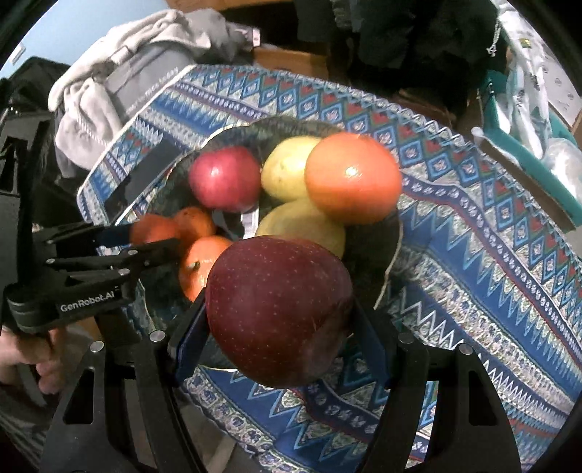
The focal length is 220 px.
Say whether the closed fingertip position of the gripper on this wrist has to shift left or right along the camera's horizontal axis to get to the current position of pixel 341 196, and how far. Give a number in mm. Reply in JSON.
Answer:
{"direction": "right", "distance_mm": 35}

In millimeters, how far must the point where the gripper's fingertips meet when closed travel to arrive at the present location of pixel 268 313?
50

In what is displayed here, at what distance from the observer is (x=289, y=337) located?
80 millimetres

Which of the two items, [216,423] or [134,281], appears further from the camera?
[216,423]

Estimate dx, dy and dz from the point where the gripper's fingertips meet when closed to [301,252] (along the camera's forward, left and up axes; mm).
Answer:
(-36, -7, 30)

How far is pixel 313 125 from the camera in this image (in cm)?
20.4

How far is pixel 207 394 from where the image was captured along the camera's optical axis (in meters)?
0.162

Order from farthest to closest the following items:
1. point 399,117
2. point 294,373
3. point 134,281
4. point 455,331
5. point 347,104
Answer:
point 347,104 > point 399,117 > point 455,331 > point 134,281 > point 294,373

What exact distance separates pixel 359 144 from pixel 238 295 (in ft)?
0.360

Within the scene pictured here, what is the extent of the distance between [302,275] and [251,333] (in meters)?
0.030

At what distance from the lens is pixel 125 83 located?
314mm

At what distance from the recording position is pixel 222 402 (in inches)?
6.20

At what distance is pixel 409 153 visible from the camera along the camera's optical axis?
207 millimetres

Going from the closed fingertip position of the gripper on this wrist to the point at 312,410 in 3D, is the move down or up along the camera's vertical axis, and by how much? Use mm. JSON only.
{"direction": "down", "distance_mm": 98}

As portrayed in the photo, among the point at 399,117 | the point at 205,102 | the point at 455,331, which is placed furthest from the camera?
the point at 205,102

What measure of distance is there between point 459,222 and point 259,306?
0.183 meters

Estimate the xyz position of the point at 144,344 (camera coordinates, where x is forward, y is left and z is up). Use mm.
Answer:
(65, 51, -41)

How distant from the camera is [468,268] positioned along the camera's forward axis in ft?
0.481

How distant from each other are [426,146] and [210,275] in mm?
251

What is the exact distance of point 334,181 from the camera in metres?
0.131

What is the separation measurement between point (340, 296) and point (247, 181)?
14.4 cm

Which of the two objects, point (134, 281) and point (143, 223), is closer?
point (134, 281)

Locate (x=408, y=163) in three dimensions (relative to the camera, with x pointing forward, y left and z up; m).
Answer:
(0.204, -0.136, 0.077)

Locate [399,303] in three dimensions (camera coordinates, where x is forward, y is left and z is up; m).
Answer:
(0.146, -0.088, -0.051)

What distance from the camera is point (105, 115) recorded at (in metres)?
0.312

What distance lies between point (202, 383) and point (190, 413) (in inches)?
1.86

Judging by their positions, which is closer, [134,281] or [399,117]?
[134,281]
